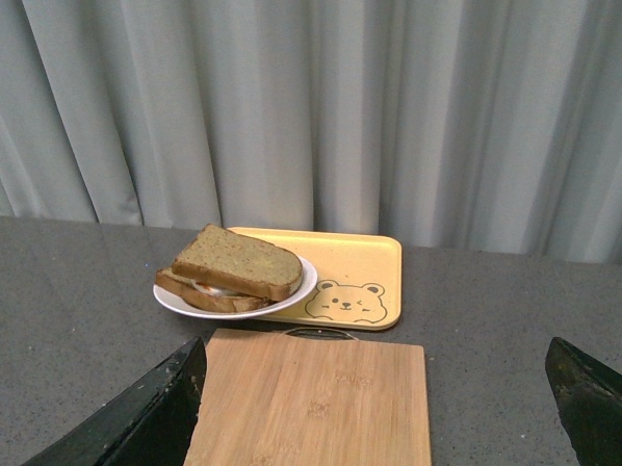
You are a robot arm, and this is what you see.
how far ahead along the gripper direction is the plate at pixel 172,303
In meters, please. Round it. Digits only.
0.31
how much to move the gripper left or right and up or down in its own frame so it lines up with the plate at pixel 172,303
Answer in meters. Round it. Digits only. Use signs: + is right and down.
[-0.20, 0.22]
